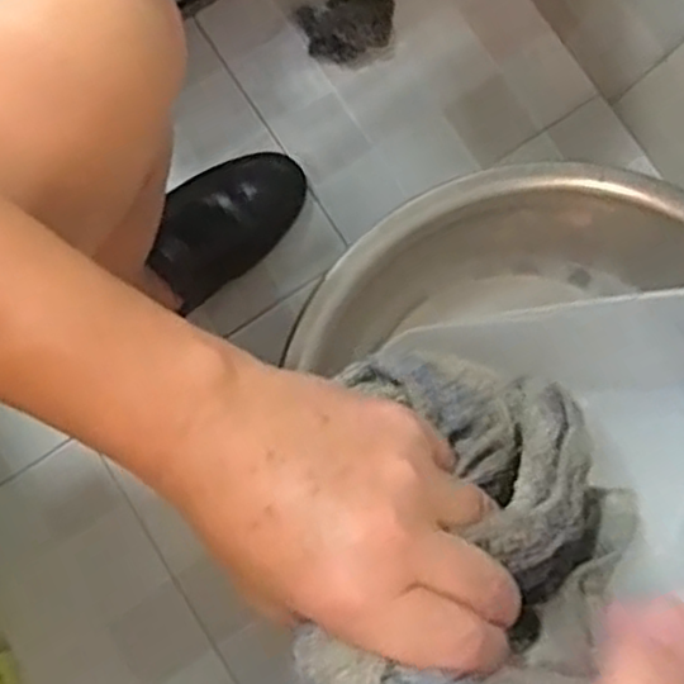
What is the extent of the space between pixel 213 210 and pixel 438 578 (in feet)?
1.766

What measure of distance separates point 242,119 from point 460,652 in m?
0.618

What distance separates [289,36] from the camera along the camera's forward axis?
86.2cm

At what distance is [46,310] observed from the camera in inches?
13.13

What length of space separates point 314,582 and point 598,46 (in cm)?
66.1

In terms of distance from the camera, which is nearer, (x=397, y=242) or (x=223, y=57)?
(x=397, y=242)

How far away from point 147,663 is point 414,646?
576mm

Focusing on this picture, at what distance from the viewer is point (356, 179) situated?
2.816ft

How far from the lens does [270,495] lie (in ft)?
1.121

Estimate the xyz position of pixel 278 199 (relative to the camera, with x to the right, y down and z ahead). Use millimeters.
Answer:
(-62, -137, 838)

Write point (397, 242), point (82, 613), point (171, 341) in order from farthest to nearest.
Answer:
point (82, 613) → point (397, 242) → point (171, 341)

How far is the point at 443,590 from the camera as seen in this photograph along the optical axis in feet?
1.109

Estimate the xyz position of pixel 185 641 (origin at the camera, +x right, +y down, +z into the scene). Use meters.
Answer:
(-0.142, 0.260, 0.845)

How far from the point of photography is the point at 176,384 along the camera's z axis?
34.7 cm

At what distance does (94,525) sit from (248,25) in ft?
1.630

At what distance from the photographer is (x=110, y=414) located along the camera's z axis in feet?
1.109

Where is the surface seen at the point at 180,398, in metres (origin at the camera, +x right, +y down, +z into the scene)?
(-0.062, 0.019, 0.346)

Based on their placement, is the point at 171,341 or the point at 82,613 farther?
the point at 82,613

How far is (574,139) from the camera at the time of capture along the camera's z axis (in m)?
0.887

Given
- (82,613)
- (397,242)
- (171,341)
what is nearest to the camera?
(171,341)

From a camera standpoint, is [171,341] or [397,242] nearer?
[171,341]

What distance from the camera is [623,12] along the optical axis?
76.6 cm

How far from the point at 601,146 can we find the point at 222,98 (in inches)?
14.72
